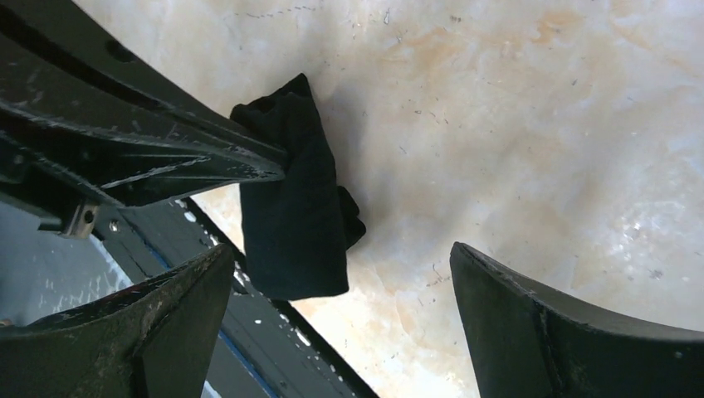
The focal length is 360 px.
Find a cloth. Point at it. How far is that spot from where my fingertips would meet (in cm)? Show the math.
Where the fingertips would meet: at (342, 250), depth ≈ 14.9 cm
Cloth: at (301, 224), depth ≈ 16.8 cm
Forward = object depth − fingertip depth = 16.8 − 14.9 = 1.9 cm
Right of the fingertips ≈ -2.0 cm
Down from the fingertips ≈ -1.0 cm
Distance = √(forward² + right² + down²) = √(1.9² + (-2.0)² + (-1.0)²) = 2.9 cm
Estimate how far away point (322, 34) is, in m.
0.189
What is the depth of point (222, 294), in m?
0.133
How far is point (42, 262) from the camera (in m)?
0.423
